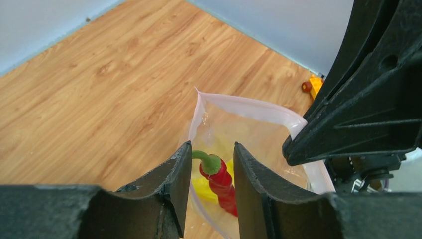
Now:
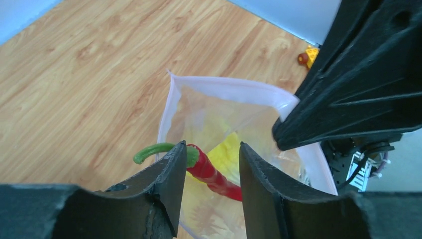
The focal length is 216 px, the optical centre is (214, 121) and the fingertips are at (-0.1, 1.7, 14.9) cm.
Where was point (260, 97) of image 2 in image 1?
[273, 117]
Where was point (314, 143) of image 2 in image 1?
[319, 161]
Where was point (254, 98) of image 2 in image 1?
[268, 117]
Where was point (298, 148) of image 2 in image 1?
[305, 164]
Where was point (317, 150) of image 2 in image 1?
[322, 167]
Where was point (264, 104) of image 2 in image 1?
[277, 123]
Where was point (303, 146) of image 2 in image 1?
[309, 163]
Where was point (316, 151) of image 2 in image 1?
[321, 168]
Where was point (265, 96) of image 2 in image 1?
[278, 116]
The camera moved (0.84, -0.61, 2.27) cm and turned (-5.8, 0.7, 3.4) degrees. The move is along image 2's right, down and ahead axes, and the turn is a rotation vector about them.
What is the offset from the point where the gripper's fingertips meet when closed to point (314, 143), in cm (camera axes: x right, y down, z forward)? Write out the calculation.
In image 1: (319, 161)
Lens distortion: small
Without the rotation = (319, 161) rotated by (5.8, -0.7, -3.4) degrees = (316, 132)
Disparity in y = 132 − 143 = -11 px
Pixels from centre = 132 − 121 = 11 px
Depth = (focal length × move down − pixels from centre × move ahead) / disparity = (216 × (-0.61) − 11 × 2.27) / (-11) = (-131.76 − 24.97) / (-11) = -156.73 / (-11) = 14.2 cm
Right of the camera = (x − centre x) × depth / focal length = (314 − 214) × 14.2 / 216 = 6.6 cm
Down from the camera = (y − centre y) × depth / focal length = (143 − 121) × 14.2 / 216 = 1.4 cm
Offset = (right, down, depth) − fingertips = (6.6, 1.4, 14.2) − (-0.1, 1.7, 14.9) = (6.7, -0.3, -0.7) cm
Would the fingertips close on that exact spot? no
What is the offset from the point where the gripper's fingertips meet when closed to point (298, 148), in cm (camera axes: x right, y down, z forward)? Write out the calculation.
In image 1: (305, 164)
Lens distortion: small
Without the rotation = (305, 164) rotated by (5.8, -0.7, -3.4) degrees = (302, 136)
Disparity in y = 136 − 148 = -12 px
Pixels from centre = 136 − 121 = 15 px
Depth = (focal length × move down − pixels from centre × move ahead) / disparity = (216 × (-0.61) − 15 × 2.27) / (-12) = (-131.76 − 34.05) / (-12) = -165.81 / (-12) = 13.8 cm
Right of the camera = (x − centre x) × depth / focal length = (298 − 214) × 13.8 / 216 = 5.4 cm
Down from the camera = (y − centre y) × depth / focal length = (148 − 121) × 13.8 / 216 = 1.7 cm
Offset = (right, down, depth) − fingertips = (5.4, 1.7, 13.8) − (-0.1, 1.7, 14.9) = (5.5, 0.0, -1.1) cm
Would the fingertips close on that exact spot? no
